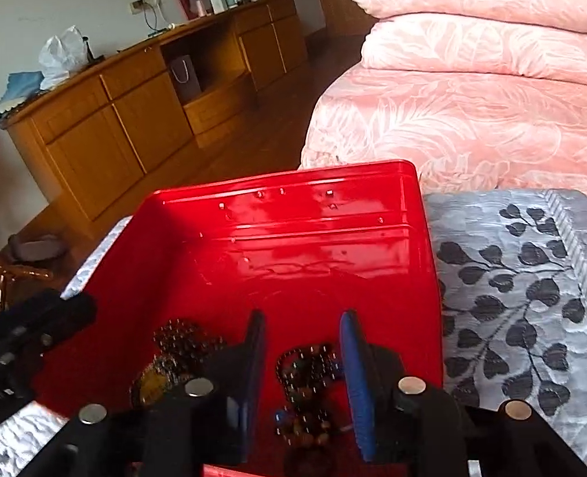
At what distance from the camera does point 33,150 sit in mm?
1225

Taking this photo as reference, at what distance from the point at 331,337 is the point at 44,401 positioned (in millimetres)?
207

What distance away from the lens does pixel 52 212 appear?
1.602m

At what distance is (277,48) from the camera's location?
7.491 feet

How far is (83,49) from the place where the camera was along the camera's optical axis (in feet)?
4.199

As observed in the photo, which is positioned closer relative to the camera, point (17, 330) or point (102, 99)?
point (17, 330)

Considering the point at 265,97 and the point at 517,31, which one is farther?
the point at 265,97

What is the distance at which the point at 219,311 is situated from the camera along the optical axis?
11.10 inches

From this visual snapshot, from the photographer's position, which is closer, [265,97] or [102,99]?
[102,99]

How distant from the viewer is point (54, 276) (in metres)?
1.316

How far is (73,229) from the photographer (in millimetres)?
1587

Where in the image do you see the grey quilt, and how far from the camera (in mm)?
[533,297], 209 mm

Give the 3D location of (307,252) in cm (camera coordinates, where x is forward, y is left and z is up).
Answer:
(30.6, -1.2, -1.2)

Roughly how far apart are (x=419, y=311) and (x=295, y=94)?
221.6 cm

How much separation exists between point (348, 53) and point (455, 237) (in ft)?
10.022

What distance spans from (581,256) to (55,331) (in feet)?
1.147

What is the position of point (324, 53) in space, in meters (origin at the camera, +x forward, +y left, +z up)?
(2.966, -0.282, 1.701)

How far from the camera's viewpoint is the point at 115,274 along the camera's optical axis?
27.0 centimetres
